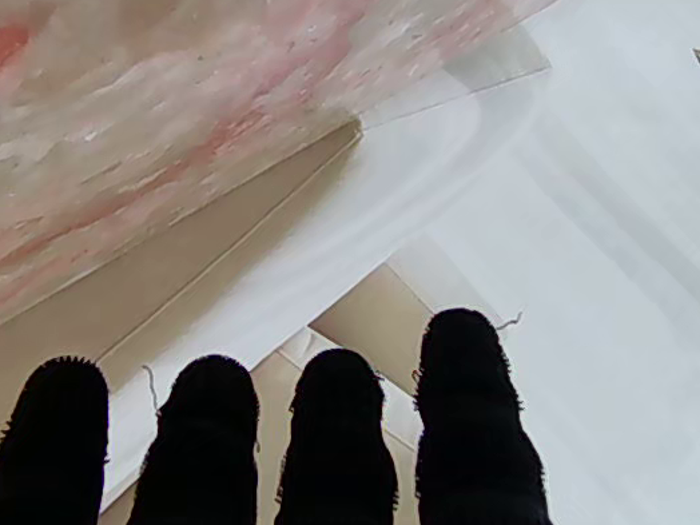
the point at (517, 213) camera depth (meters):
0.69
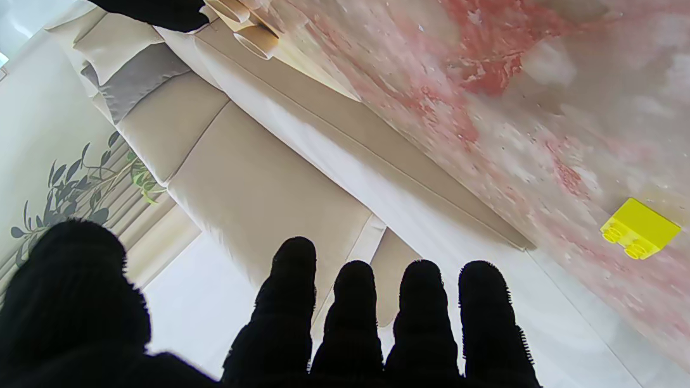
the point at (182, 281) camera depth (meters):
0.59
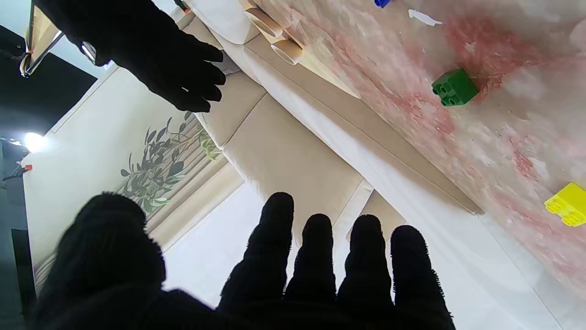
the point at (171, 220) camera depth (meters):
0.67
